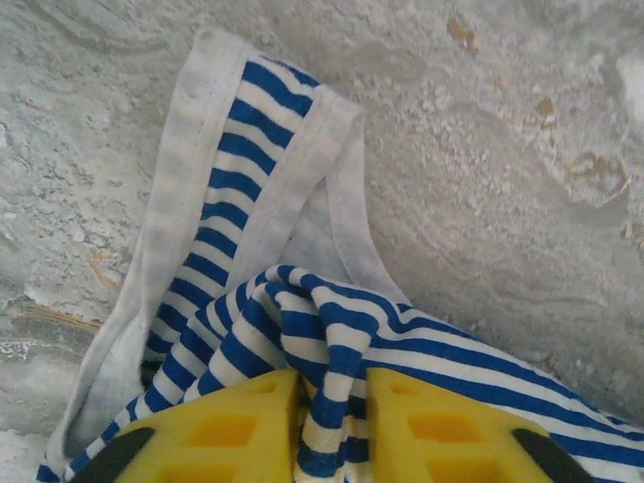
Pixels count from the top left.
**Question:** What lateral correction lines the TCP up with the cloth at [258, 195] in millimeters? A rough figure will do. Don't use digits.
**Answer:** Twenty-one millimetres left.

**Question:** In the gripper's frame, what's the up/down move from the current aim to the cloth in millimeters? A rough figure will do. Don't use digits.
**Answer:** Thirty-six millimetres up.

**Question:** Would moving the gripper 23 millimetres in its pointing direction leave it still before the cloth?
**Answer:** Yes.

